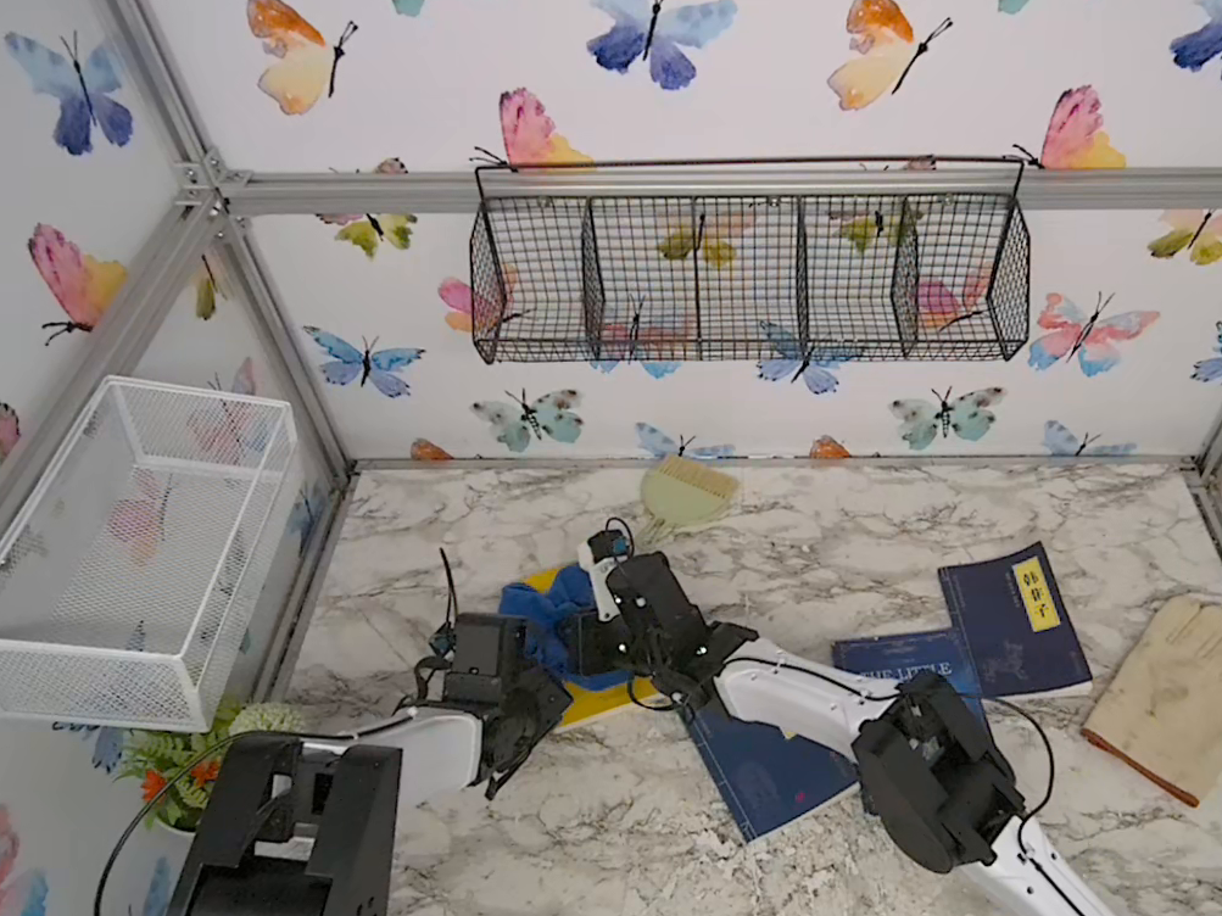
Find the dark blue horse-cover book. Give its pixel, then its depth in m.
(1008, 613), 1.069 m
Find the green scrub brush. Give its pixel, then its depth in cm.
(679, 493), 120.3 cm
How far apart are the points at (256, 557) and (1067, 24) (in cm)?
85.3
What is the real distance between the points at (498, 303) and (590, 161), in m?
0.19
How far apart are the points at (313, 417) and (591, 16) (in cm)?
61.8
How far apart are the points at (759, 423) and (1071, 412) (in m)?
0.41
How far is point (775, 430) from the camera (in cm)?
123.9
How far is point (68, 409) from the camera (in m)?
0.72
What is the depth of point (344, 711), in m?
1.00
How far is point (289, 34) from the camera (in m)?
0.85
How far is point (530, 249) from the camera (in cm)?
98.7
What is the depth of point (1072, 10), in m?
0.84
